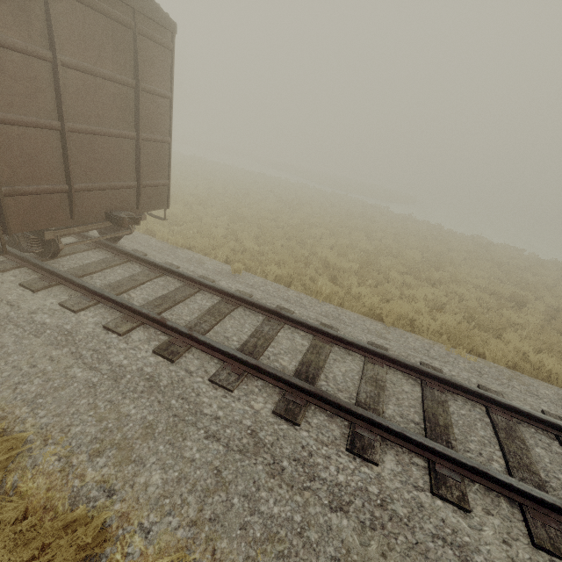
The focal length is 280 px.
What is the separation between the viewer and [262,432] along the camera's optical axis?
11.2 ft

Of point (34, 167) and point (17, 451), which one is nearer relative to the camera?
point (17, 451)

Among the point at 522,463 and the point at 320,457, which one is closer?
the point at 320,457

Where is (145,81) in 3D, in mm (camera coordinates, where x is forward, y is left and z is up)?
(5367, 2591, 3816)

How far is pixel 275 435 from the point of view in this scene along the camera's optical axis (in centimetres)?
342

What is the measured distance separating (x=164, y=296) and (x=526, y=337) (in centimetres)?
984

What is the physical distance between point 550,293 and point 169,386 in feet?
50.2

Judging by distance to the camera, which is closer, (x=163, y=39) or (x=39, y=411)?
(x=39, y=411)

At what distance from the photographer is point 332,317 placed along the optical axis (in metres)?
6.45

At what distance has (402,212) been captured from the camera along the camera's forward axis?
31.6 meters

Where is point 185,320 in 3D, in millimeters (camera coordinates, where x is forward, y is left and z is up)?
(5004, 1697, -711)

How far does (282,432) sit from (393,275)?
774cm

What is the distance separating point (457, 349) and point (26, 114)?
27.9 ft

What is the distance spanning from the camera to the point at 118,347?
415cm

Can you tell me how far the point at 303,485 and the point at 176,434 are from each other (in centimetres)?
156

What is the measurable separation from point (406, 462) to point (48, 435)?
4.09 meters

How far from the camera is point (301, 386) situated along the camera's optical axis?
12.7 feet

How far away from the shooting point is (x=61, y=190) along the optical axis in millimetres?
4602

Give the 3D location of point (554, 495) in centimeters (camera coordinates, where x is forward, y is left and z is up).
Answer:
(344, -335, -263)

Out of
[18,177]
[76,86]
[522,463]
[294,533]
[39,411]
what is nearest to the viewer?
[294,533]

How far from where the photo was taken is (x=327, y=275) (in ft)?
30.9

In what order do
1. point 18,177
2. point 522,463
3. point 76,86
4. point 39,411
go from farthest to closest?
point 76,86 > point 18,177 > point 522,463 > point 39,411

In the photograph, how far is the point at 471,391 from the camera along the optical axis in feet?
15.0
